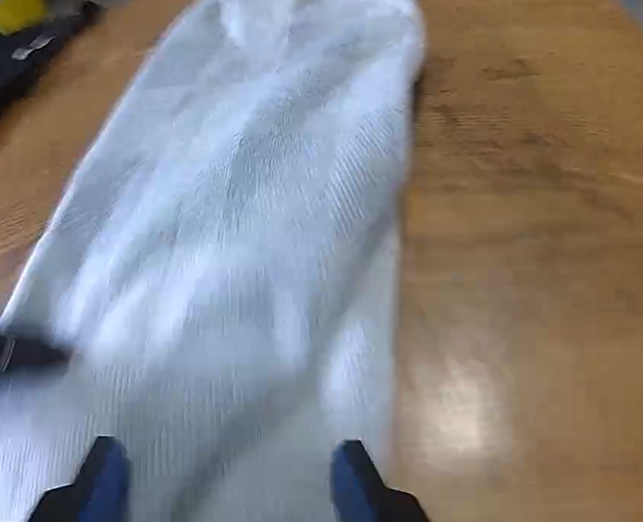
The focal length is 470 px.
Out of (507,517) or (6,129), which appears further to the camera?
(6,129)

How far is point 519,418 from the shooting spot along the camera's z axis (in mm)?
173

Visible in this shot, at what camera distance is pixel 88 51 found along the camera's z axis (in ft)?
1.491

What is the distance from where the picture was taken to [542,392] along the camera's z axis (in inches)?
6.96

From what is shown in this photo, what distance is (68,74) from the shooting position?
430 mm

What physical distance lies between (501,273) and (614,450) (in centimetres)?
9.6

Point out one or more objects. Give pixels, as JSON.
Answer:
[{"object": "garment", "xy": [241, 189]}]

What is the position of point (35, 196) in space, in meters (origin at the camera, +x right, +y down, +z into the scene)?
(-0.218, -0.057, 0.314)

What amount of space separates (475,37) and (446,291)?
233 millimetres

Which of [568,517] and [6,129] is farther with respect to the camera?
[6,129]

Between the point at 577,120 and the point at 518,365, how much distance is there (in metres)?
0.176

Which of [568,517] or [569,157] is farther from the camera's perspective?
[569,157]

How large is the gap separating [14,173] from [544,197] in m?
0.404

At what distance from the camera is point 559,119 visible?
0.868ft

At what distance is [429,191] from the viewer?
244 mm

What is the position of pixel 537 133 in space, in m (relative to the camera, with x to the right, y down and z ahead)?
(0.134, -0.080, 0.259)

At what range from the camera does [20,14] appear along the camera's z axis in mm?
1825

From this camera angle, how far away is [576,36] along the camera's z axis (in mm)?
319
